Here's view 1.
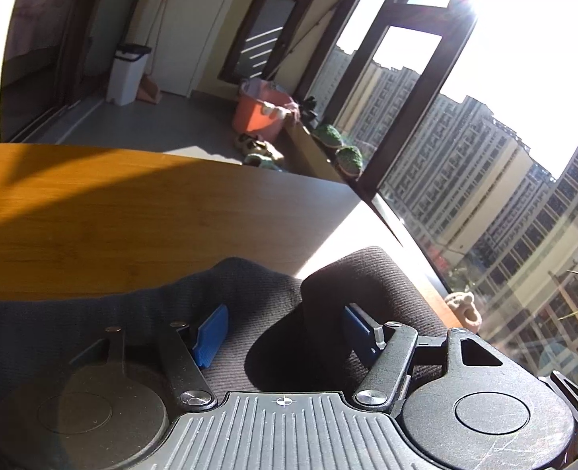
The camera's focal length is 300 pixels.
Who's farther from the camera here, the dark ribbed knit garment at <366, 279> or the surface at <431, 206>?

the surface at <431, 206>

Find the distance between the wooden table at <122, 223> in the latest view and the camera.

18.9 centimetres

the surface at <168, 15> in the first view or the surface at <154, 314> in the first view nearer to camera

the surface at <154, 314> in the first view

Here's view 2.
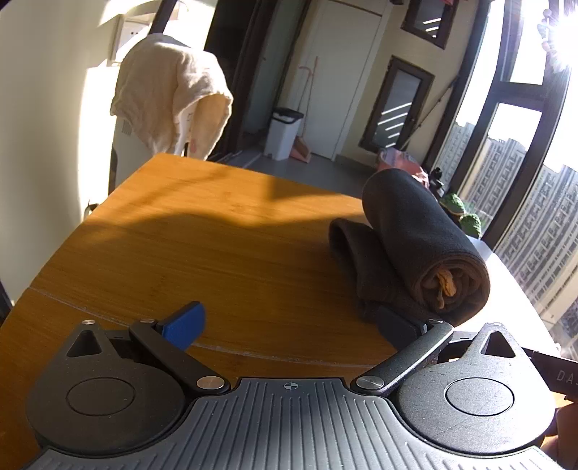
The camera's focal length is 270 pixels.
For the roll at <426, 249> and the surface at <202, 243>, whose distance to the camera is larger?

the surface at <202, 243>

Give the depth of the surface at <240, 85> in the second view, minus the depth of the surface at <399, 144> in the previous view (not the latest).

20.9 centimetres

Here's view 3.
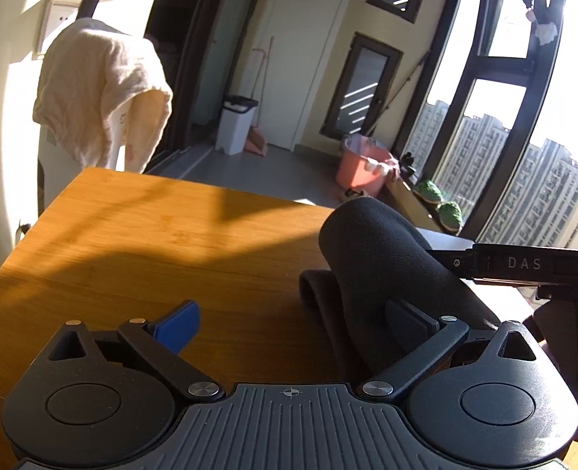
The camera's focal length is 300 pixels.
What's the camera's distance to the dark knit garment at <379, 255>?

15.3 centimetres

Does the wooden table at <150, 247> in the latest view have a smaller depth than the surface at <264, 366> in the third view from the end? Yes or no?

no

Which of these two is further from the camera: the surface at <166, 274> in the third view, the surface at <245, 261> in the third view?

the surface at <245, 261> in the third view

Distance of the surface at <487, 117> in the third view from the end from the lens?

91.2 centimetres

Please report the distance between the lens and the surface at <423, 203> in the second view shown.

20.5 centimetres

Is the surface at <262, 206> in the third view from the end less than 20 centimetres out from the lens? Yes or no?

no

